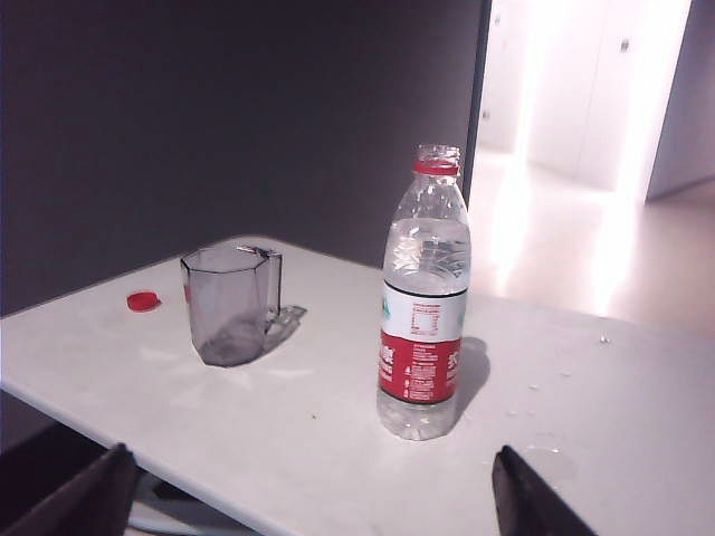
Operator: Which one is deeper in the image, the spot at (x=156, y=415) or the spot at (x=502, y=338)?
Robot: the spot at (x=502, y=338)
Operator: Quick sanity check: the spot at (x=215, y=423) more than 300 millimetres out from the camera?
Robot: yes
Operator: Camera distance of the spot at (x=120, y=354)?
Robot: roughly 509 millimetres
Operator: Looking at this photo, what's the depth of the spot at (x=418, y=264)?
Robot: roughly 354 millimetres
